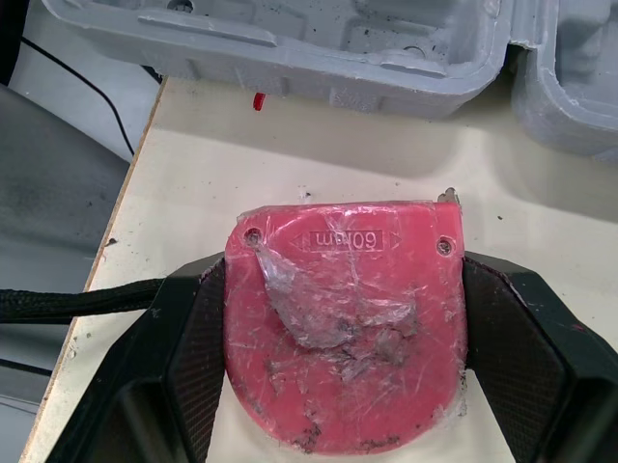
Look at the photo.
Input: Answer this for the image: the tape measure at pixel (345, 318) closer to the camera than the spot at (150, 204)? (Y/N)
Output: Y
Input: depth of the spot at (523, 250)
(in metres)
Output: 0.106 metres
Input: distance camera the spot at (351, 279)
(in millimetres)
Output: 87 millimetres
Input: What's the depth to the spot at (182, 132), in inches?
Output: 4.4 inches
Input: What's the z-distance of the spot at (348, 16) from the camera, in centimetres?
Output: 11.5 centimetres
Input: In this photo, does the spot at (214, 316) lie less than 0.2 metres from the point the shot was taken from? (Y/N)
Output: Y
